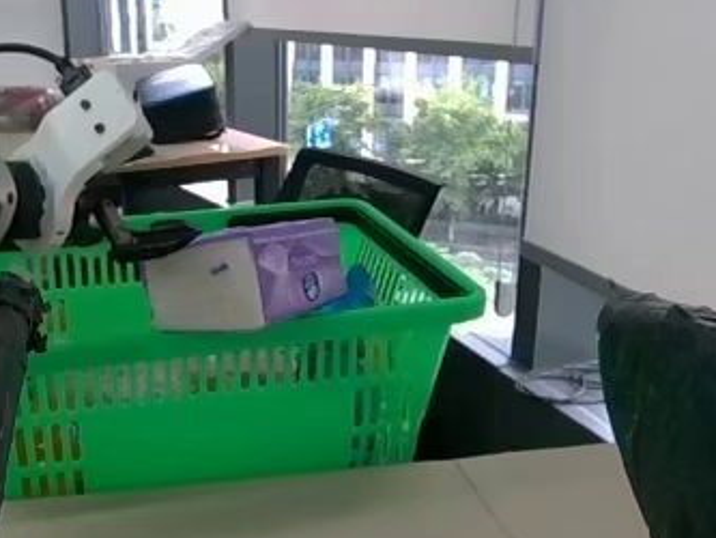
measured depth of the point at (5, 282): 0.096 m
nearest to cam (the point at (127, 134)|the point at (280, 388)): The point at (127, 134)
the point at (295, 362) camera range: 0.625 m
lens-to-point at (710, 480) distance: 0.083 m
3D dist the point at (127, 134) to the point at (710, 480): 0.374 m
